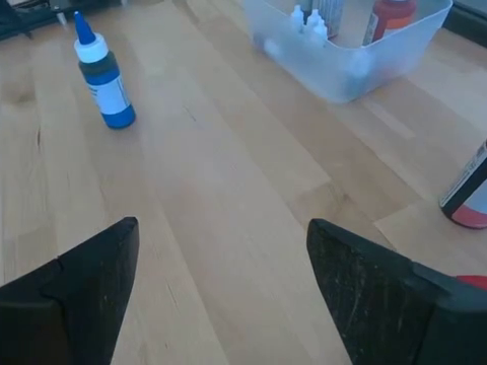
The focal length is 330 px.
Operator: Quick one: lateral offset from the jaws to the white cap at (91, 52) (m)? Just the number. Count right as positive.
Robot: -0.11
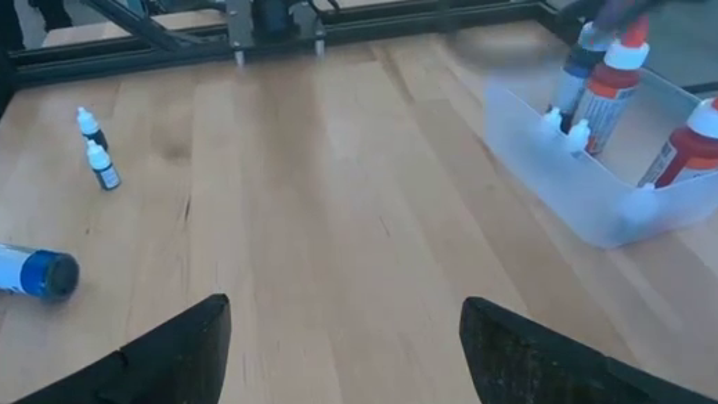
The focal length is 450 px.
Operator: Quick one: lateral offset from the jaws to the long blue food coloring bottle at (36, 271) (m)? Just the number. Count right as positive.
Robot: -0.20
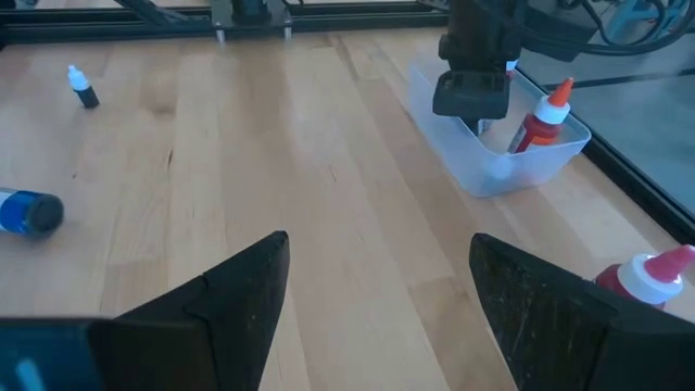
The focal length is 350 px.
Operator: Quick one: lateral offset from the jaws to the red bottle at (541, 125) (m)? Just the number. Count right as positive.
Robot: 0.18
